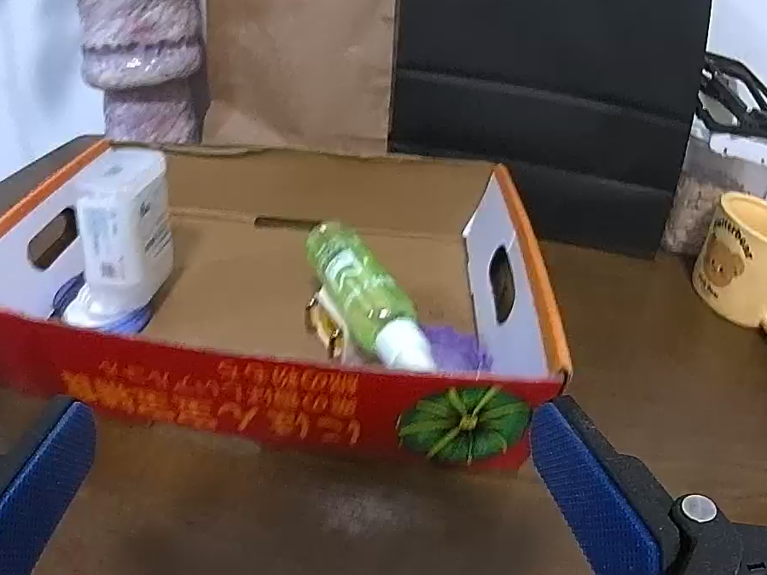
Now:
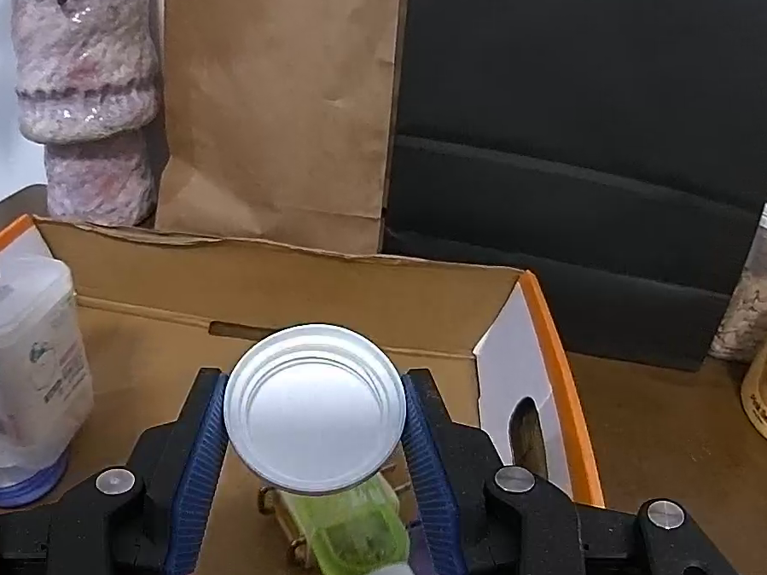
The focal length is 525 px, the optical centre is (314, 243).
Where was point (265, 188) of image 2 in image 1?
[294, 120]
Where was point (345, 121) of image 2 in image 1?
[357, 63]
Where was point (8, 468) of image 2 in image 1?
[110, 311]
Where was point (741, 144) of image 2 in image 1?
[668, 69]
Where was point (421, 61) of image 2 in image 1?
[413, 14]
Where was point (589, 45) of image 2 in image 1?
out of view
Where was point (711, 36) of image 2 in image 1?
out of view
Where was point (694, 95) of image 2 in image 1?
[625, 32]
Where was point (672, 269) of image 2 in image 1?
[621, 170]
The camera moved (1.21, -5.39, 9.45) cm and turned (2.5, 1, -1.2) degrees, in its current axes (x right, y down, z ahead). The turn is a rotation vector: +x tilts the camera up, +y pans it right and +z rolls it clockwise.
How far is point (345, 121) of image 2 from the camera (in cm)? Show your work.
Same point in image 1: (357, 63)
Lens distortion: too large to triangulate
Depth ≈ 35.5 cm
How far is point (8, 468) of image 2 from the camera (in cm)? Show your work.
Same point in image 1: (110, 311)
Lens distortion: too large to triangulate
Depth ≈ 20.1 cm
